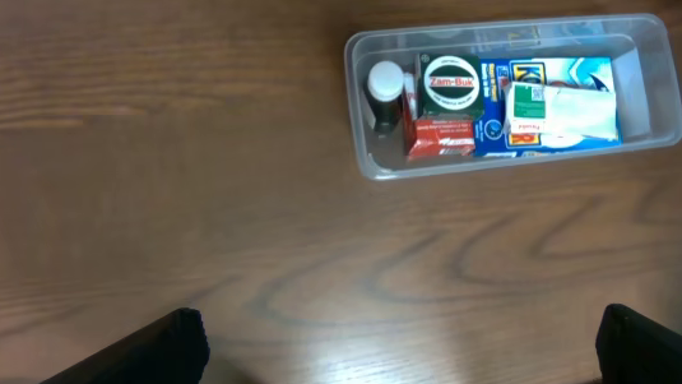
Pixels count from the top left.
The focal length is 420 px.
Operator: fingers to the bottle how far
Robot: 10.8 in.
